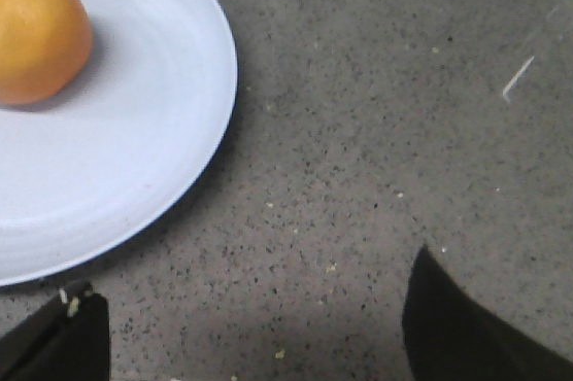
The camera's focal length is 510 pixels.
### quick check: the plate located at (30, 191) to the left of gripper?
Yes

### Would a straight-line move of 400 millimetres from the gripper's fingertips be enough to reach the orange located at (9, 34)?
Yes

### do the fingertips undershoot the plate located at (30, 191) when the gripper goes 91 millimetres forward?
Yes

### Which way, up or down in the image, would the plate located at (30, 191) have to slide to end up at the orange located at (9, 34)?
Up

